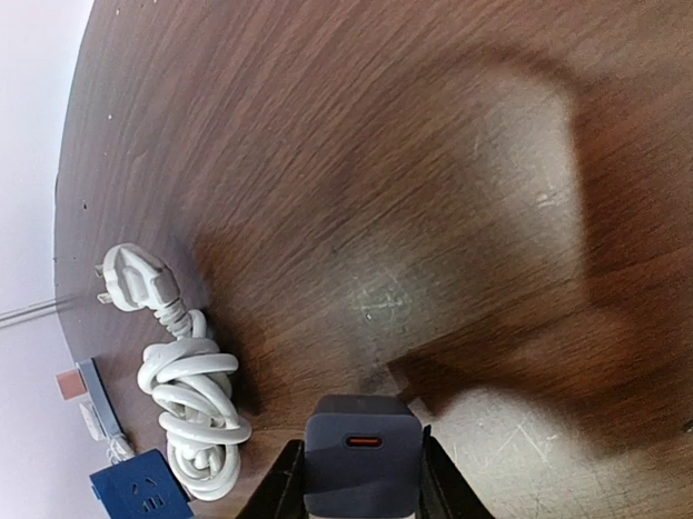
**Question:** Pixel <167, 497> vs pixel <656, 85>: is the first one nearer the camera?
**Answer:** No.

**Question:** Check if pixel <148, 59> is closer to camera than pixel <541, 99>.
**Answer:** No.

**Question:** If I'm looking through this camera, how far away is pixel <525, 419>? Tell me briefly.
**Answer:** 9 cm or so.

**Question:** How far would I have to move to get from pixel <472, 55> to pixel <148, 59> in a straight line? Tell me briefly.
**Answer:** roughly 20 cm

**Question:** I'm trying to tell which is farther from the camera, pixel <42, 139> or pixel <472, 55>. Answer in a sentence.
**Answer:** Pixel <42, 139> is deeper.

